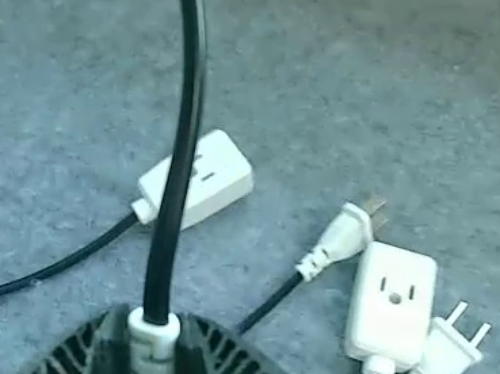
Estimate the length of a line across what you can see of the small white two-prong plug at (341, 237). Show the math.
Real size ≈ 1.9 cm
Edges: (326, 226), (360, 252)
Size in pixels = √((360 − 326)² + (252 − 226)²) = 43 px
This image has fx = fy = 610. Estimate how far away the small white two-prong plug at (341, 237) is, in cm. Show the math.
Distance = focal length × real size ÷ size in pixels = 610 × 1.9 ÷ 43 = 27.0 cm
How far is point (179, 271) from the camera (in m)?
0.278
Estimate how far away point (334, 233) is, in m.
0.270
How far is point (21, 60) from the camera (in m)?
0.343
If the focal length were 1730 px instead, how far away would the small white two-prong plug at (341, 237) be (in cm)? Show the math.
Distance = focal length × real size ÷ size in pixels = 1730 × 1.9 ÷ 43 = 76.4 cm
